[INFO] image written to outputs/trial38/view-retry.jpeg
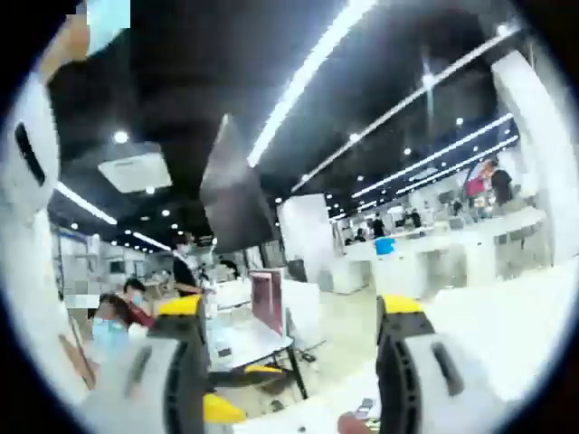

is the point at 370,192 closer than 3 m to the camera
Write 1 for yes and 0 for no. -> 0
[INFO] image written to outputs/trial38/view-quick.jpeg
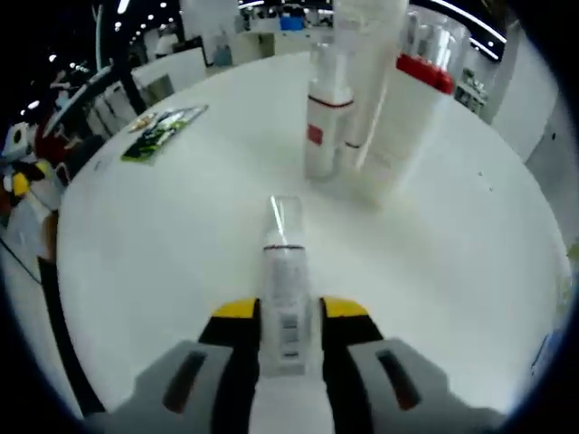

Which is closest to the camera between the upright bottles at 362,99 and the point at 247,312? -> The point at 247,312.
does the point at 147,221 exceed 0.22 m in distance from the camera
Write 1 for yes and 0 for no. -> 0
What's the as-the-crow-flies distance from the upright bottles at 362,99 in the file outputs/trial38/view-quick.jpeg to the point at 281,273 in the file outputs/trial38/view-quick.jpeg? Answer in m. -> 0.13 m.
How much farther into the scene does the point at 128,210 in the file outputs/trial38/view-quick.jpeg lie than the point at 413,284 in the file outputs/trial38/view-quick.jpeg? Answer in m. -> 0.04 m.
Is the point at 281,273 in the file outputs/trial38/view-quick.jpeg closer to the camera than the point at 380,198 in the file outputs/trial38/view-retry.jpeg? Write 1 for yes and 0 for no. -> 1
